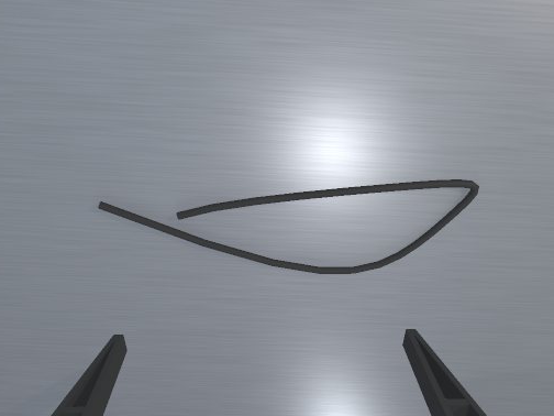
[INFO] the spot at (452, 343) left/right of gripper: Right.
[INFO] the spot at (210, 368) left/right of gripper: Left.
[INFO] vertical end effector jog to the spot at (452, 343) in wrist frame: 9.4 centimetres down.
